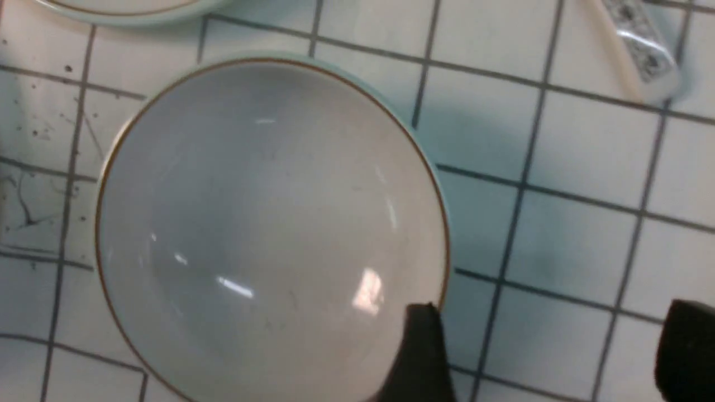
Could you tell me how far apart the spot at pixel (30, 151) and the bowl at (268, 223) really are?
=> 0.110 m
Q: distance between the spot at pixel (133, 249) and the spot at pixel (146, 209)?
=> 0.017 m
Say the depth of the bowl at (268, 223).
=> 0.216 m
How much distance separates the camera from the spot at pixel (30, 151)?
=> 0.222 m
depth from camera for the spot at pixel (146, 209)
=> 0.216 m
